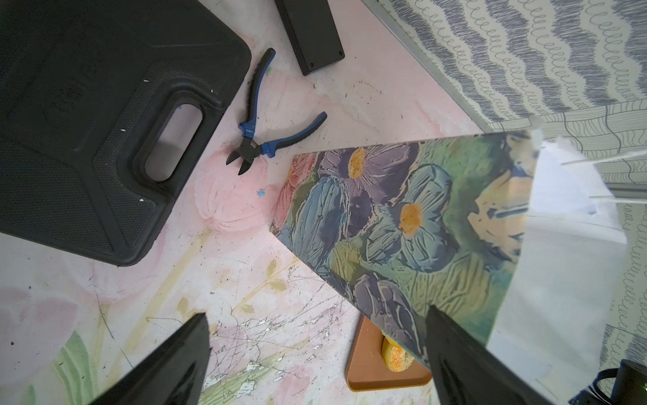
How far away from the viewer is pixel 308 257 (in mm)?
210

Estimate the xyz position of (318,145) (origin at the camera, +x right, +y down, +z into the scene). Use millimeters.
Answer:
(0, -74, 345)

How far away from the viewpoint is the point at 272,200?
0.317m

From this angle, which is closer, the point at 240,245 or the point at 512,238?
the point at 512,238

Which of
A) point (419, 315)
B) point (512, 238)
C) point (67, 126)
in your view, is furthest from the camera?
point (67, 126)

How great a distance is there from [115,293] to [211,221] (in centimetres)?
11.7

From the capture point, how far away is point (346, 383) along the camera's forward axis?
1.328ft

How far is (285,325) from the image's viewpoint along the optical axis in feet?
1.132

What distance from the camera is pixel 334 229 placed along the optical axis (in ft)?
0.641

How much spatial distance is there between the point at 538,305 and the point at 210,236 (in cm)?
35.4

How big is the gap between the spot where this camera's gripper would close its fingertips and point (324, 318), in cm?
31.5

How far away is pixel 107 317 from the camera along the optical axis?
9.58 inches

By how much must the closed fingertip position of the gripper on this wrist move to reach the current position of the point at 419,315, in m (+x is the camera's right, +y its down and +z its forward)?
(0.051, 0.005, 0.020)

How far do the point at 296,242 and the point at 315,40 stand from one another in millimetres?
253

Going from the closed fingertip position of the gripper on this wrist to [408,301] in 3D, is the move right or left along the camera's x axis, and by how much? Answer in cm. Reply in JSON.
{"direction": "right", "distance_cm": 4.8}

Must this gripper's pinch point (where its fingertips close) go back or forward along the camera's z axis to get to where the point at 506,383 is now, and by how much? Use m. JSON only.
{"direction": "back", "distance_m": 0.036}

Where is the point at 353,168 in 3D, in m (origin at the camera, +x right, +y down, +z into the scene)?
(0.030, -0.023, 0.194)

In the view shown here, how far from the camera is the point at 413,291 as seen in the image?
0.122 metres

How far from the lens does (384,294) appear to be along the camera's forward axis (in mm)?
134

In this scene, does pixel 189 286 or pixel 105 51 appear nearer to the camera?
pixel 105 51

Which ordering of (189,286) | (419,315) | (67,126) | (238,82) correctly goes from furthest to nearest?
(189,286) → (238,82) → (67,126) → (419,315)

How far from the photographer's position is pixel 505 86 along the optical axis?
45.2cm

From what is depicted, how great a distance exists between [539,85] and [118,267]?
2.310 feet

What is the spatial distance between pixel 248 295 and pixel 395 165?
264 millimetres

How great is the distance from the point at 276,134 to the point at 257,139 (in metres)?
0.027

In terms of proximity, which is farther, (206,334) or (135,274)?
(135,274)

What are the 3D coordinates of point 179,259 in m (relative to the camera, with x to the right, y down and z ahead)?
(-0.166, 0.069, 0.271)
